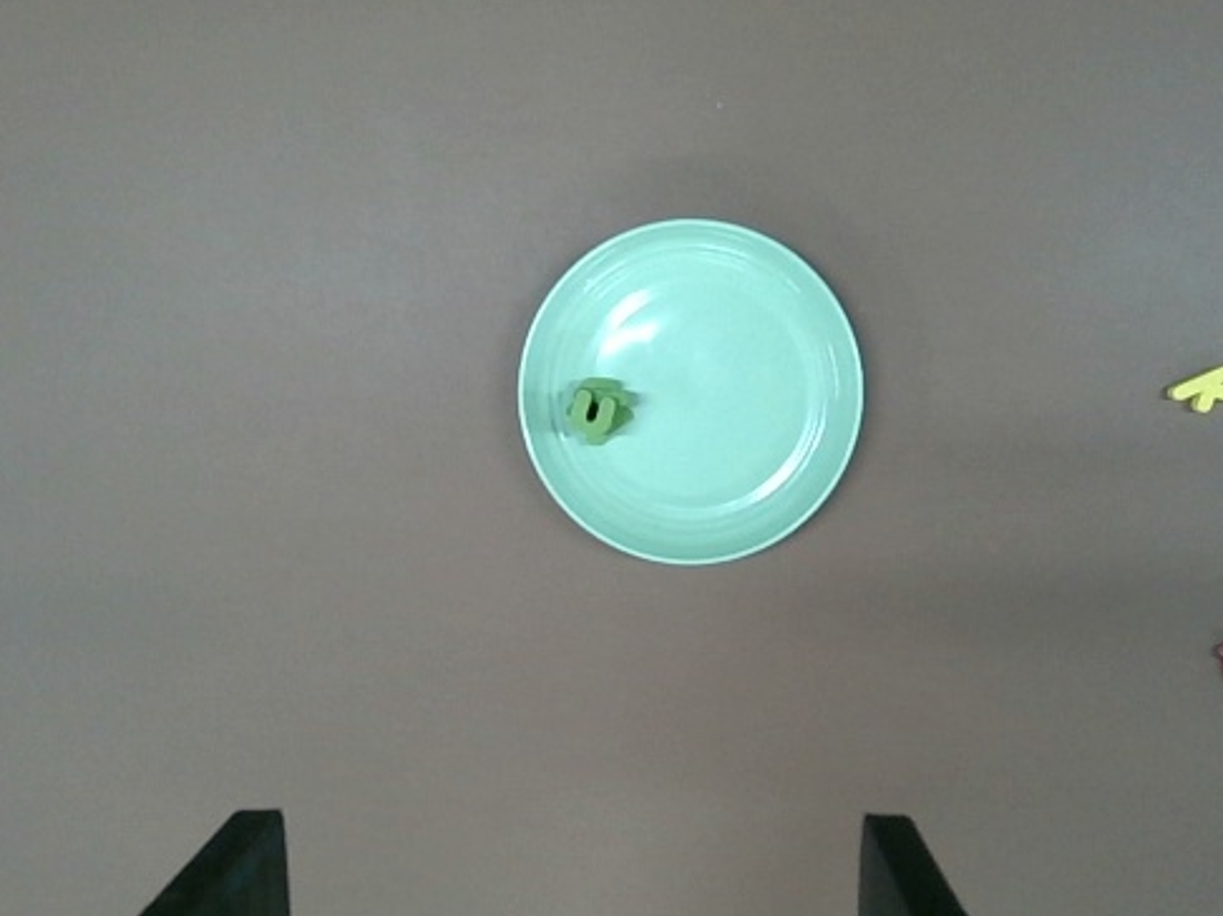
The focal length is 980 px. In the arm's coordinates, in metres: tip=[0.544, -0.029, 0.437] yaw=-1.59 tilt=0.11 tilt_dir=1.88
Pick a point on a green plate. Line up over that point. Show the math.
Green plate: pixel (753, 366)
Going straight down, the gripper lands at: (692, 515)
Offset right in the picture: about 0.037 m
Offset up in the picture: about 0.090 m
Picture right, in the arm's axes = (cos(yaw), sin(yaw)) = (cos(-1.59), sin(-1.59)) = (-0.019, -1.000)
Picture up, in the arm's axes = (-sin(yaw), cos(yaw)) = (1.000, -0.019)
Move = offset right * picture right + offset up * picture up = 0.037 * (-0.019, -1.000) + 0.090 * (1.000, -0.019) = (0.089, -0.039) m
Goal = tip + move = (0.544, -0.029) + (0.089, -0.039) = (0.633, -0.068) m
Length of the move = sqrt(0.089^2 + (-0.039)^2) = 0.097 m
Lined up already (within 0.02 m)? 0.097 >= 0.02, so no
